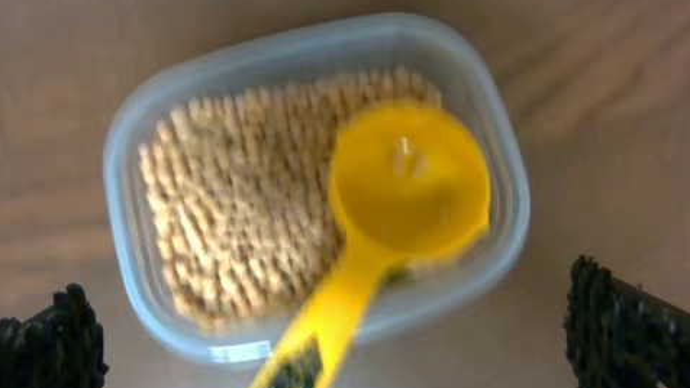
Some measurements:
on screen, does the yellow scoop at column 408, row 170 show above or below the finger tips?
above
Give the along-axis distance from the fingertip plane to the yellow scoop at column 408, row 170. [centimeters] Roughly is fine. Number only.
11
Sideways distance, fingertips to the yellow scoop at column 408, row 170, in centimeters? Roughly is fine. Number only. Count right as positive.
4
